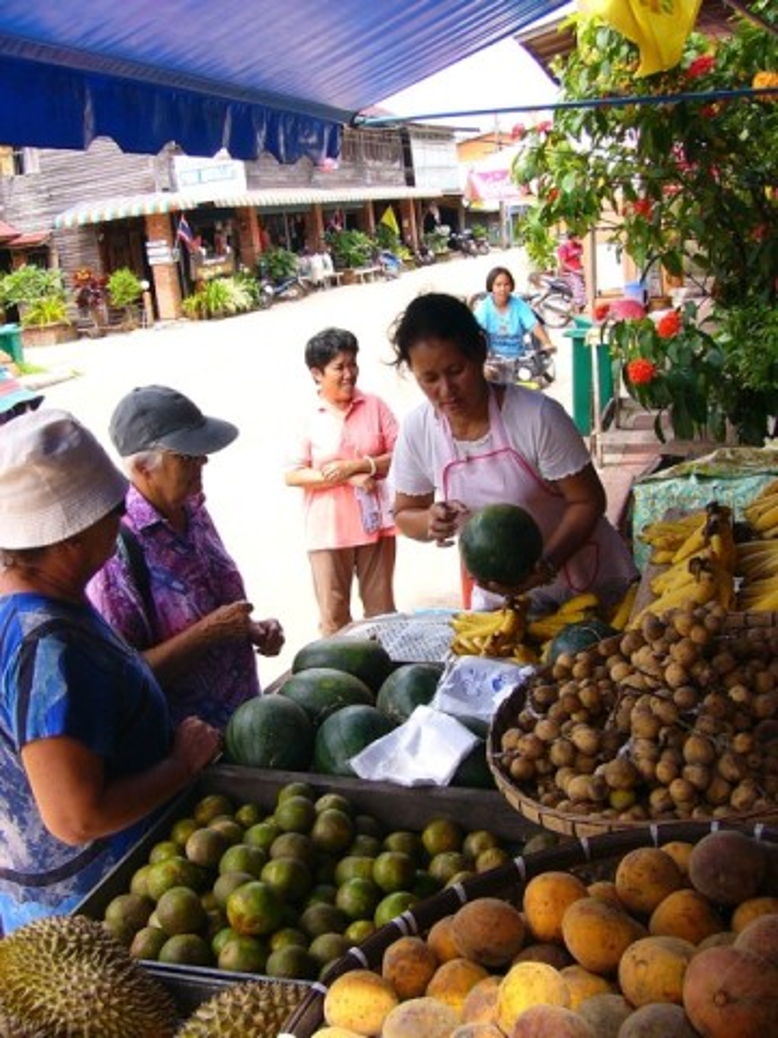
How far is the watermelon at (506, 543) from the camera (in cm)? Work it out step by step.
Edges: (505, 504), (505, 591)
Physical size: about 25.5 cm
Size in pixels = 591 - 504 = 87 px
Focal length: about 1030 px
Distance from the camera = focal length * physical size / size in pixels = 1030 * 25.5 / 87 = 301.9 cm
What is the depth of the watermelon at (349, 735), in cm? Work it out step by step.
Edges: (375, 706), (317, 772)
Physical size: about 20.9 cm
Size in pixels = sqrt((375 - 317)^2 + (772 - 706)^2) = 88 px
Distance from the camera = focal length * physical size / size in pixels = 1030 * 20.9 / 88 = 244.6 cm
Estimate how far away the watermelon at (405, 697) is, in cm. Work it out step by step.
Edges: (440, 665), (396, 722)
Physical size: about 19.1 cm
Size in pixels = sqrt((440 - 396)^2 + (722 - 665)^2) = 72 px
Distance from the camera = focal length * physical size / size in pixels = 1030 * 19.1 / 72 = 273.2 cm
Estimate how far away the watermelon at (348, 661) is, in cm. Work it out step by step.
Edges: (299, 650), (390, 672)
Physical size: about 26.6 cm
Size in pixels = sqrt((390 - 299)^2 + (672 - 650)^2) = 94 px
Distance from the camera = focal length * physical size / size in pixels = 1030 * 26.6 / 94 = 291.5 cm
